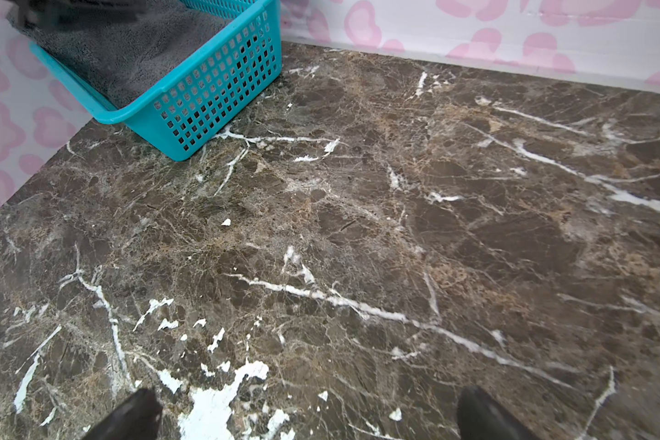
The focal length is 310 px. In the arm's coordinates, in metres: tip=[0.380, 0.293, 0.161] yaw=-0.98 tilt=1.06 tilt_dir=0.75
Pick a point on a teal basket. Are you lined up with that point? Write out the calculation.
Teal basket: at (181, 111)
Going straight down, the gripper lands at: (358, 423)
Error right in the picture ≈ -0.163 m
Error up in the picture ≈ 0.283 m
Picture right, in the arm's axes = (cos(yaw), sin(yaw)) = (cos(-0.98), sin(-0.98)) = (0.557, -0.830)
Picture up, in the arm's axes = (-sin(yaw), cos(yaw)) = (0.830, 0.557)
Move = error right × picture right + error up × picture up = -0.163 × (0.557, -0.830) + 0.283 × (0.830, 0.557) = (0.144, 0.293) m
New position = tip + move = (0.380, 0.293) + (0.144, 0.293) = (0.524, 0.586) m
Distance to move = √(0.144² + 0.293²) = 0.326 m
Lined up (within 0.02 m)? 0.326 ≥ 0.02, so no
